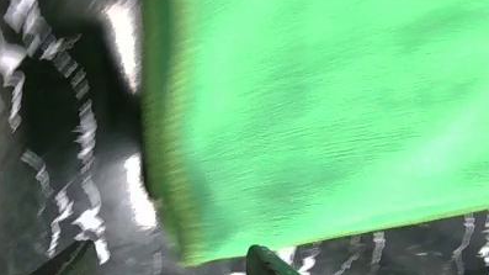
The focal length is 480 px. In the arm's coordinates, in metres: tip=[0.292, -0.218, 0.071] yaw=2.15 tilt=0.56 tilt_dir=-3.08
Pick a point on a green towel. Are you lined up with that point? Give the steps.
Green towel: at (356, 67)
Spot straight below the gripper: (130, 191)
Offset right in the picture ≈ 0.082 m
Offset up in the picture ≈ 0.052 m
Picture right, in the arm's axes = (cos(yaw), sin(yaw)) = (cos(2.15), sin(2.15)) = (-0.547, 0.837)
Picture up, in the arm's axes = (-sin(yaw), cos(yaw)) = (-0.837, -0.547)
Move = offset right × picture right + offset up × picture up = 0.082 × (-0.547, 0.837) + 0.052 × (-0.837, -0.547) = (-0.088, 0.040) m
Target = tip + move = (0.292, -0.218) + (-0.088, 0.040) = (0.204, -0.178) m
Distance to move = √((-0.088)² + 0.040²) = 0.097 m
Lined up (within 0.02 m)? 0.097 ≥ 0.02, so no
